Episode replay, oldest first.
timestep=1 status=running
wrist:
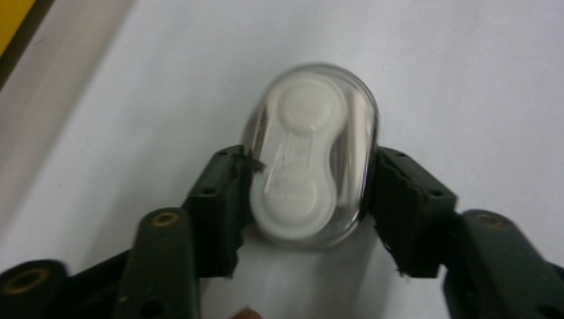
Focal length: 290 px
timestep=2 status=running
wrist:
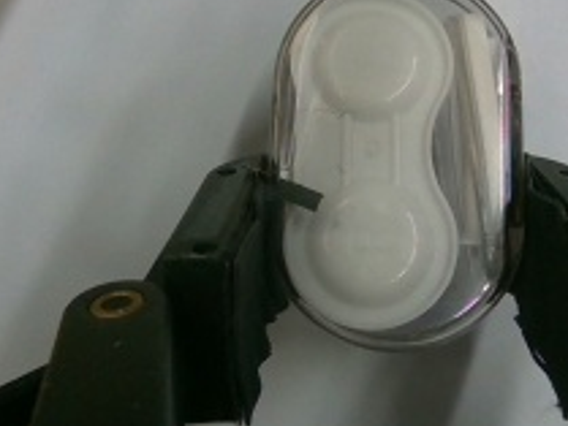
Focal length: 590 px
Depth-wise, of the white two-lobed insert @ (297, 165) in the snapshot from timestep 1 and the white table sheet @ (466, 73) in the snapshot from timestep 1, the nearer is the white two-lobed insert.
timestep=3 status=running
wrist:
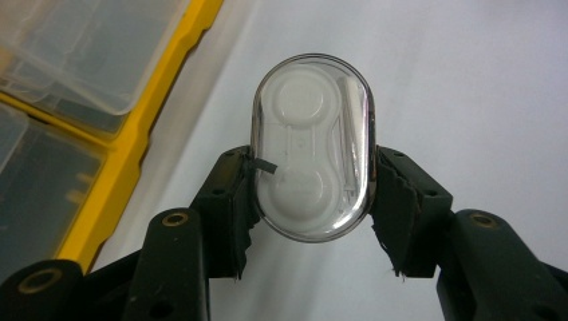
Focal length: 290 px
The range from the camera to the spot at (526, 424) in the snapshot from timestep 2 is 11.2 cm.
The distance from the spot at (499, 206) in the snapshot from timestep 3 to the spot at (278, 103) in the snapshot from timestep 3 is 17.1 cm.
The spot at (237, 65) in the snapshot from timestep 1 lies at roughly 11.9 cm from the camera.
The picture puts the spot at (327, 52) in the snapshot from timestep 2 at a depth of 8.8 cm.
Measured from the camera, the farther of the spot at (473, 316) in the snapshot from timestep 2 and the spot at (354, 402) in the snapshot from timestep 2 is the spot at (354, 402) in the snapshot from timestep 2.
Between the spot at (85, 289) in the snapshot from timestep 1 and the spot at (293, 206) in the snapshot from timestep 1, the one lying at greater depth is the spot at (293, 206) in the snapshot from timestep 1.
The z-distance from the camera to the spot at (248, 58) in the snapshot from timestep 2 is 13.4 cm.
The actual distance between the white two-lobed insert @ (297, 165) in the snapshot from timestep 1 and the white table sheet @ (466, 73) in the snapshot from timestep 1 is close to 8.5 cm.
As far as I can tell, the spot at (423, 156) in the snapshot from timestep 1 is 10.8 cm from the camera.
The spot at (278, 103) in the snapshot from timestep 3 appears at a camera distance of 9.2 cm.
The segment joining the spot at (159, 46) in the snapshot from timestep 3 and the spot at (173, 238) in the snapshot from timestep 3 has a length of 20.0 cm.
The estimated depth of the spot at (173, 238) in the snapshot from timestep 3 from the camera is 6.3 cm.
